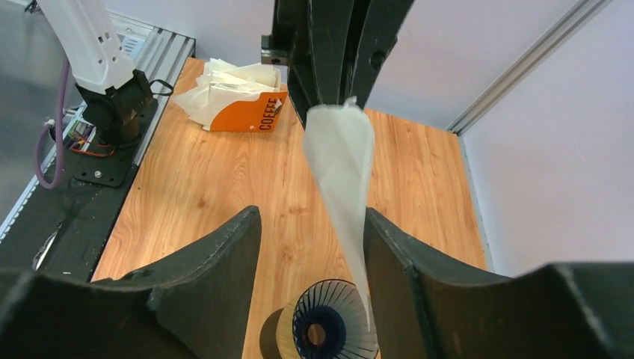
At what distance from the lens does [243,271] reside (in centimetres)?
10.9

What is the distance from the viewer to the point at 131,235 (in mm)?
489

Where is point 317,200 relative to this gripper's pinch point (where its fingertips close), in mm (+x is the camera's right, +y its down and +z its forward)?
(13, 27, 478)

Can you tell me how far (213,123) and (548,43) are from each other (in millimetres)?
714

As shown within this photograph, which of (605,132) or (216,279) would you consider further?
(605,132)

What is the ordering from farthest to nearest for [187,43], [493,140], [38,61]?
1. [493,140]
2. [187,43]
3. [38,61]

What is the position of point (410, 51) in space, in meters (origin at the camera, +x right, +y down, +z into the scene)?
(0.219, -0.287, 0.727)

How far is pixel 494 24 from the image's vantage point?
26.03 inches

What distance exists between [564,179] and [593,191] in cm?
5.7

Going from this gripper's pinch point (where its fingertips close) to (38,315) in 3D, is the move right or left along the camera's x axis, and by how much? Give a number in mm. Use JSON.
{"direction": "left", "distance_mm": 23}

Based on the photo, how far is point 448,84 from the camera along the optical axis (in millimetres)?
793

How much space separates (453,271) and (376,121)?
0.751m

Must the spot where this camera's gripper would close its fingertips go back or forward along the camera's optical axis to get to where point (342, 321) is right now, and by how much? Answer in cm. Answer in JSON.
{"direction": "forward", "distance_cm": 22.5}

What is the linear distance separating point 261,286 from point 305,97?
38.6 cm

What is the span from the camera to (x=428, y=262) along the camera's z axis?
0.082 m

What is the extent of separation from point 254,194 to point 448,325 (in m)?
0.552

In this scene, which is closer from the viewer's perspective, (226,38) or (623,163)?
(623,163)

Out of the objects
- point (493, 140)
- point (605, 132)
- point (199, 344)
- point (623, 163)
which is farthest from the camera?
point (493, 140)

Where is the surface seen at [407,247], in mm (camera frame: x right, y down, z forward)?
(28, 21, 94)

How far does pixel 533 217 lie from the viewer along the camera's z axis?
2.073 feet

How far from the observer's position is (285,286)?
523 millimetres

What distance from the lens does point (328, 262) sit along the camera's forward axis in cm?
56.8

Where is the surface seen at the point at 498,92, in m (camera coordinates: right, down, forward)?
(0.452, -0.209, 0.781)

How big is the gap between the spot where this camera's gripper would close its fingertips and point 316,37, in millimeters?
85

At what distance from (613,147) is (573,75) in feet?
0.582

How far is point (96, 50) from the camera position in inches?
15.35

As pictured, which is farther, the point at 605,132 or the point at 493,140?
the point at 493,140
